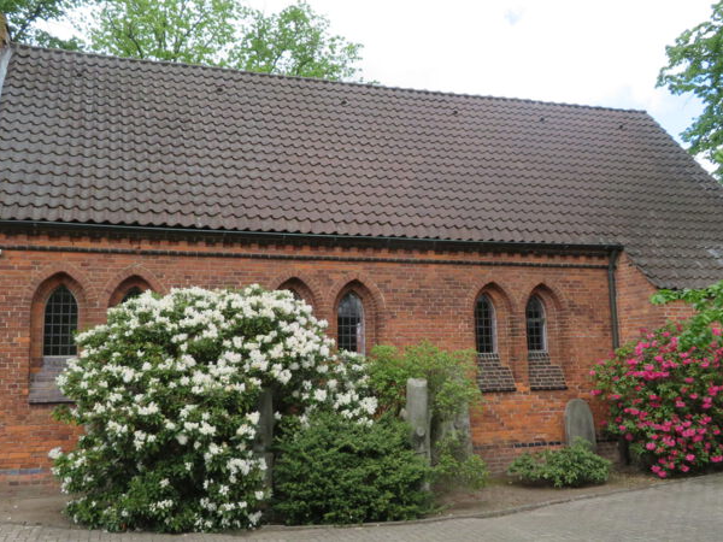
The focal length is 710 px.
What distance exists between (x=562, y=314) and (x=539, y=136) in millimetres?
5166

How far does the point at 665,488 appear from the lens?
11641 millimetres

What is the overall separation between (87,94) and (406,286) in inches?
297

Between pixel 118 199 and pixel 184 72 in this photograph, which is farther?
pixel 184 72

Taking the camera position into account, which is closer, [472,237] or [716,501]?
[716,501]

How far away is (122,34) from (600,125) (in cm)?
1716

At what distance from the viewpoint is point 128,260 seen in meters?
11.7

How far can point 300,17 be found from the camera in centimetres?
2881

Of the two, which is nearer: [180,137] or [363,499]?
[363,499]

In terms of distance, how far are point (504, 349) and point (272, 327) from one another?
18.6ft

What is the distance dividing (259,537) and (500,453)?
239 inches

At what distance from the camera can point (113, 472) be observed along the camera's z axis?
917 cm

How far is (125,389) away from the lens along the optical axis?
899cm

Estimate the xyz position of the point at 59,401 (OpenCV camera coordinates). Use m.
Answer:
(-4.67, 2.02, 10.95)

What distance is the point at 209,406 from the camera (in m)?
8.89

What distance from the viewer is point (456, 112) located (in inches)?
689

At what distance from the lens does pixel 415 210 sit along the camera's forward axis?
548 inches

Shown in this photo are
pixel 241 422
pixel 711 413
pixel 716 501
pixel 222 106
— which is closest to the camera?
pixel 241 422

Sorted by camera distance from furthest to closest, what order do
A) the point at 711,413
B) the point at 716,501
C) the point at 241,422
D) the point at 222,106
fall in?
1. the point at 222,106
2. the point at 711,413
3. the point at 716,501
4. the point at 241,422

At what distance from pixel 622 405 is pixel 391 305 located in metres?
4.57

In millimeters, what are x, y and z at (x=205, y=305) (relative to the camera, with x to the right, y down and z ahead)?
(-2180, 479, 9910)

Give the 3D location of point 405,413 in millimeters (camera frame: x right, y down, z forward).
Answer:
(667, 2169, 10833)

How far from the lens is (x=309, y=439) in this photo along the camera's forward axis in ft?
31.2
